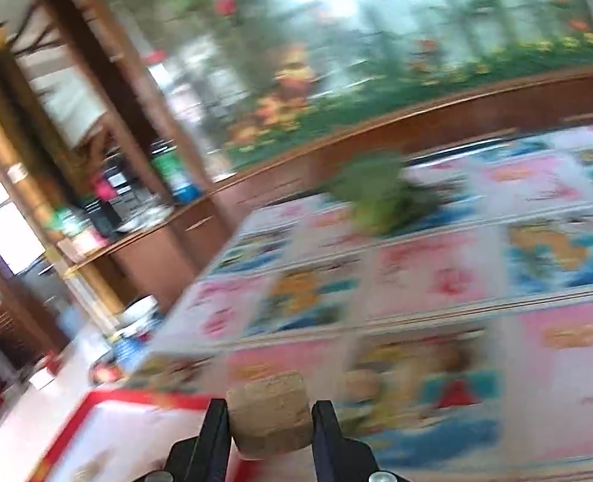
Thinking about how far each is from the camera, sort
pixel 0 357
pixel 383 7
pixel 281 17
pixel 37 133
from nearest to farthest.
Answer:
pixel 383 7 → pixel 281 17 → pixel 37 133 → pixel 0 357

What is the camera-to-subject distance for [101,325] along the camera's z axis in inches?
81.72

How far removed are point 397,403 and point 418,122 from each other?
1122 millimetres

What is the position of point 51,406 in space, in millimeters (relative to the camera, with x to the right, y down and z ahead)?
(-1848, 1164, 2137)

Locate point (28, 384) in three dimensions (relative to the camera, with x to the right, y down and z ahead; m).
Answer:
(-2.662, 1.295, 2.771)

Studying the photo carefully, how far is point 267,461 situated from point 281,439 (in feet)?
0.55

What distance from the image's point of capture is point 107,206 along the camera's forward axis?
5.467 feet

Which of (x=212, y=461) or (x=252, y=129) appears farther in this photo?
(x=252, y=129)

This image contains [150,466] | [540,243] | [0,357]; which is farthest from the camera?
[0,357]

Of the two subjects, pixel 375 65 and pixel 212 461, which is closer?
pixel 212 461

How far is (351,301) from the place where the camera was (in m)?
0.37

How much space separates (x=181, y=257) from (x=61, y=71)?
3634 mm

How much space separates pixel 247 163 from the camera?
1503mm

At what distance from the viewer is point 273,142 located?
4.675ft

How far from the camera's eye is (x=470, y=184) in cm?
47.1

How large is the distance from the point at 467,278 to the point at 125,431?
376mm

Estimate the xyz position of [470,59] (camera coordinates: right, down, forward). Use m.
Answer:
(0.598, -0.657, 1.087)

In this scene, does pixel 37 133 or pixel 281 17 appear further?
pixel 37 133

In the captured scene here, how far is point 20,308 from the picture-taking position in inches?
110.79

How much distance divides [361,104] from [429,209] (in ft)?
3.06

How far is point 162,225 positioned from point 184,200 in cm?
14.9

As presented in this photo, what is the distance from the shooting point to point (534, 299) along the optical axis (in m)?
0.26

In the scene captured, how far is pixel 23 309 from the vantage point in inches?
111.41
